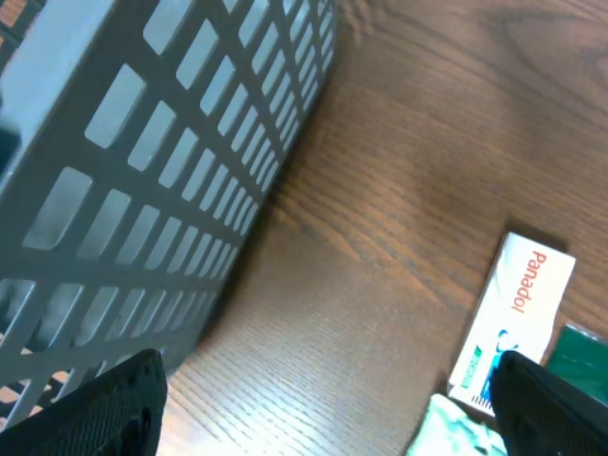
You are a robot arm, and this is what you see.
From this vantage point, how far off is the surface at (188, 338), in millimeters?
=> 332 mm
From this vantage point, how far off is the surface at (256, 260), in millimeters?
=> 358 mm
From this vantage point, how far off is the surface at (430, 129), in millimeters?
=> 355 mm
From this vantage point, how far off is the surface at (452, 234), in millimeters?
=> 332 mm
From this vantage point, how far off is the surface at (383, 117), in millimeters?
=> 365 mm
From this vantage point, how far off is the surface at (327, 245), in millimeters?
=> 349 mm
